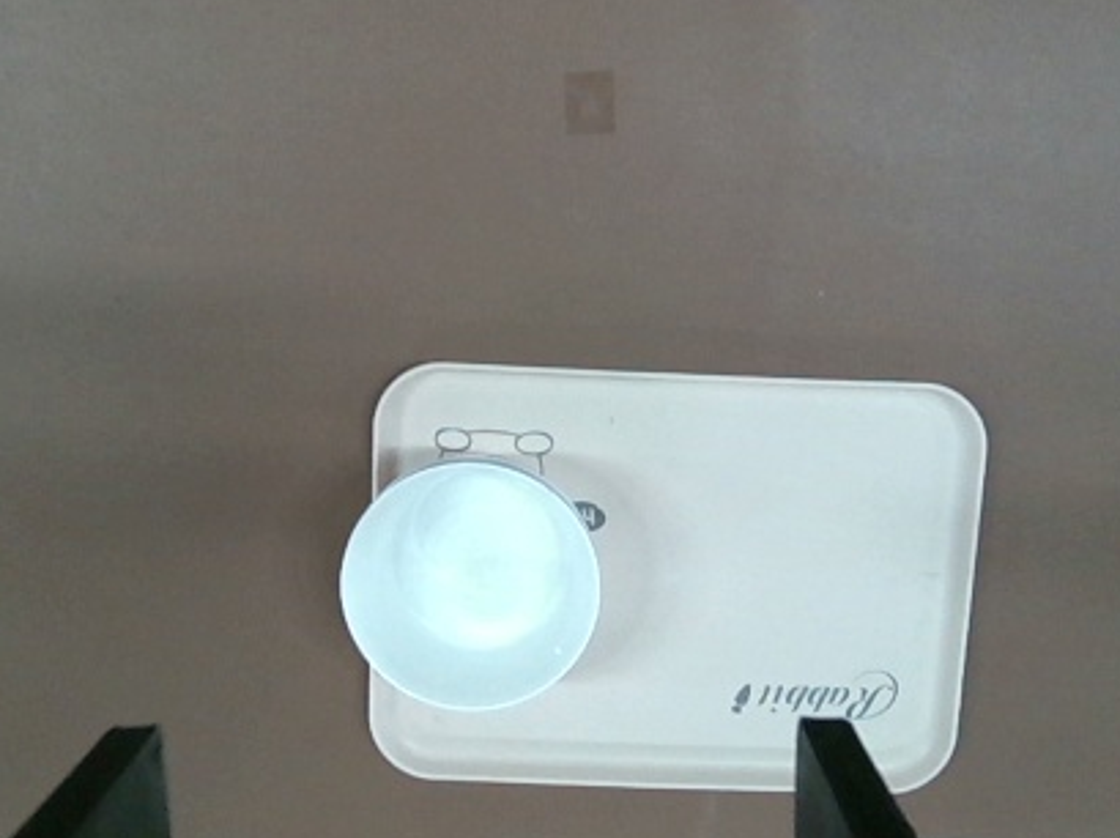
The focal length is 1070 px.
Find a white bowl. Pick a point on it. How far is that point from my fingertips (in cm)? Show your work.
Where the fingertips would meet: at (487, 741), depth ≈ 16.4 cm
White bowl: at (469, 587), depth ≈ 52.8 cm
Ahead = object depth − fingertip depth = 52.8 − 16.4 = 36.4 cm
Right of the fingertips ≈ -3.1 cm
Down from the fingertips ≈ 6.0 cm
Straight-line distance = √(ahead² + right² + down²) = √(36.4² + (-3.1)² + 6.0²) = 37.0 cm
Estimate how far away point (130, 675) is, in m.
0.551
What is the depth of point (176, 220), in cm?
51.9
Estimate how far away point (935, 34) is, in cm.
50.9
